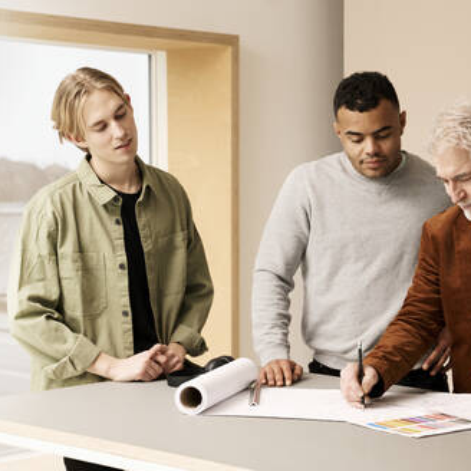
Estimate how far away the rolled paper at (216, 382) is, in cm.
232.0
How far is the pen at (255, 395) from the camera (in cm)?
240.6
